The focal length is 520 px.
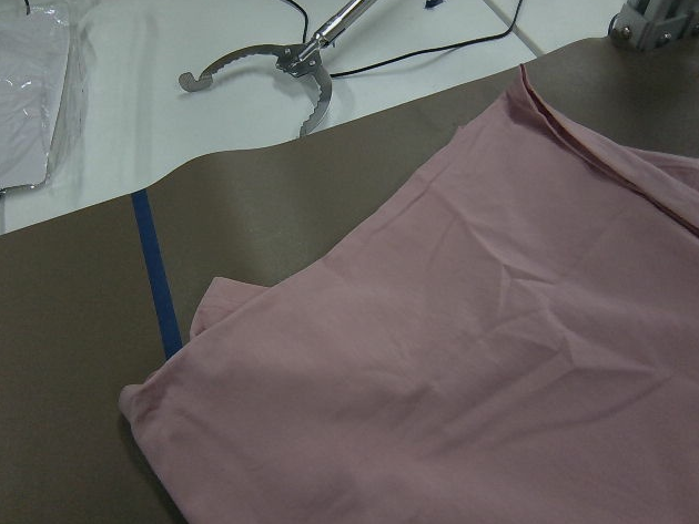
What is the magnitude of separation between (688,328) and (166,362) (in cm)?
26.7

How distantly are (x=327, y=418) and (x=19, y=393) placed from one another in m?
0.16

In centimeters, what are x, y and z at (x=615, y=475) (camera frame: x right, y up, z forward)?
(11.9, -9.6, 22.9)

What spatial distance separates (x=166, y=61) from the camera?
23.02 inches

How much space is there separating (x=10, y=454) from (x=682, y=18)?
495 mm

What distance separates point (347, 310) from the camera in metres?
0.28

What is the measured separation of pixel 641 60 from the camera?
37.4 cm

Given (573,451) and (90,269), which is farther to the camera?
(90,269)

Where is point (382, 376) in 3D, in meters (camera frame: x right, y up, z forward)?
(0.017, -0.058, 0.262)

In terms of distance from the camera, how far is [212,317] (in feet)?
0.93

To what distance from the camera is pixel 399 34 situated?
1.913ft

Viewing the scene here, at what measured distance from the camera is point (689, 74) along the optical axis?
36.4cm

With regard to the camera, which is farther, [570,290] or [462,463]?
[570,290]

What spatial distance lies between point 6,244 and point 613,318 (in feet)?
1.18

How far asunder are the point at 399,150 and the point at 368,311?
0.403ft

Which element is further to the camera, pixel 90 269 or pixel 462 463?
pixel 90 269

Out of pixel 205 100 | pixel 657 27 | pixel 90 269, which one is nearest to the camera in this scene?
pixel 90 269

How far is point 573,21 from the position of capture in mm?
576

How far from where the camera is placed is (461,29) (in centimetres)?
58.3

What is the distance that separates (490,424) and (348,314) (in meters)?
0.09

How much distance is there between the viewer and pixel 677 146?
1.082 feet

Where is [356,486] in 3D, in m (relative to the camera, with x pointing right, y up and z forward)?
(0.003, -0.103, 0.235)

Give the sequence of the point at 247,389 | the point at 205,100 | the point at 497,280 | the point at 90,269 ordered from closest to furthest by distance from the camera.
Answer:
1. the point at 247,389
2. the point at 497,280
3. the point at 90,269
4. the point at 205,100
